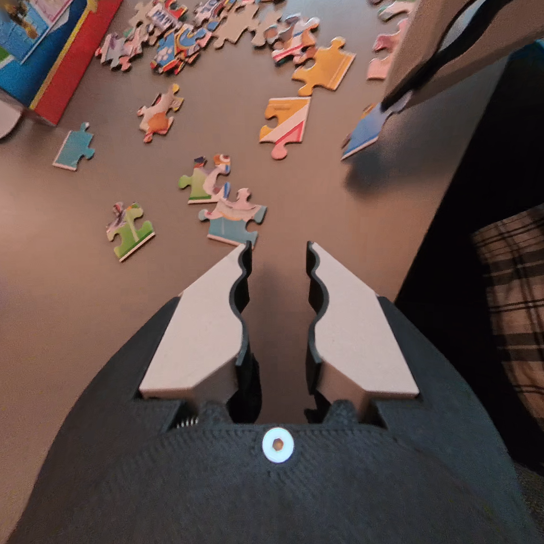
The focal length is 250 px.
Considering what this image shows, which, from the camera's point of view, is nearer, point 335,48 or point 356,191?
point 356,191

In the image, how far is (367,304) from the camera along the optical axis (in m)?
0.088

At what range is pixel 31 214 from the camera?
0.247 m

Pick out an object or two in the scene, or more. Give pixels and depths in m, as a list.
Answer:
- brown table (304, 199): 0.174 m
- puzzle box (46, 47): 0.237 m
- plaid cloth (530, 312): 0.214 m

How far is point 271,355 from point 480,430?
116 millimetres

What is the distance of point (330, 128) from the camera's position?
18.0 cm

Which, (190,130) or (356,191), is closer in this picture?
(356,191)

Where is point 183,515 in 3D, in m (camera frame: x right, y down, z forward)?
(-0.014, 0.040, 0.041)

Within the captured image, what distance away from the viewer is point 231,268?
11.0 centimetres

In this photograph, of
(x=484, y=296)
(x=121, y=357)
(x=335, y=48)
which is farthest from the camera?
(x=484, y=296)

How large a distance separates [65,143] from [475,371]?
0.455 metres

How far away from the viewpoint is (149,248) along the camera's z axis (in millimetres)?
202

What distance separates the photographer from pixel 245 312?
0.169 meters

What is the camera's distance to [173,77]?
0.234m

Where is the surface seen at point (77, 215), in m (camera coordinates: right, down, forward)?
(-0.173, -0.050, 0.230)

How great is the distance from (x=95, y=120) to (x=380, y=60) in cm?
26.2

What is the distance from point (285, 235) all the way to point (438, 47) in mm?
117

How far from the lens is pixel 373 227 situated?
15.7cm
